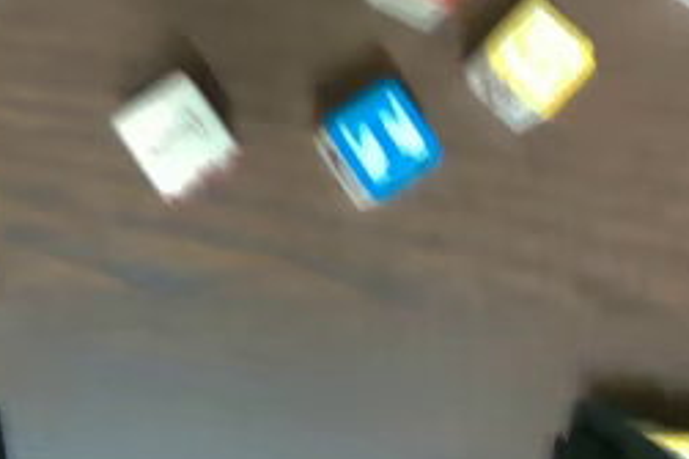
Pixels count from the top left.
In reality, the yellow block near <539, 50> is 0.04 meters wide.
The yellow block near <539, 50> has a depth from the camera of 0.32 meters.
